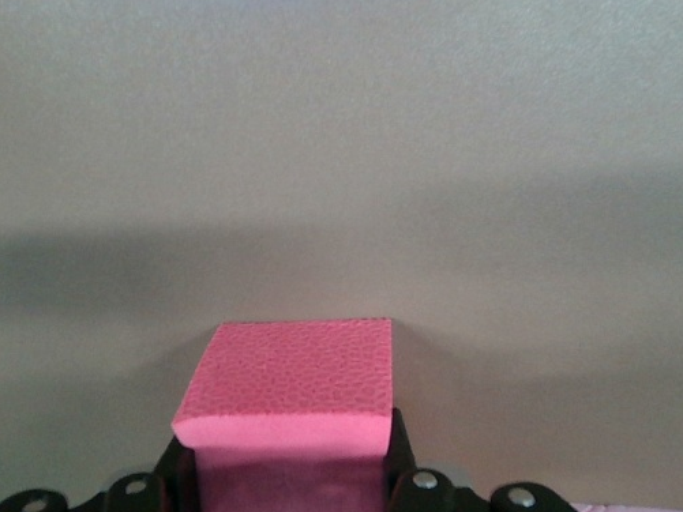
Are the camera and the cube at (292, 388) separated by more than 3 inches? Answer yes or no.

Yes.

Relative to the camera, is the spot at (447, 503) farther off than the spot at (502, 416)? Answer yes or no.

No.

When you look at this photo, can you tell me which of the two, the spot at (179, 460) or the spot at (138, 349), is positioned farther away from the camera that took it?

spot at (138, 349)

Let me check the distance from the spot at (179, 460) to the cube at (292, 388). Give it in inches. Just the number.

1.3

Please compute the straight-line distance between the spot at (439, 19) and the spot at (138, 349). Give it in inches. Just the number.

5.9

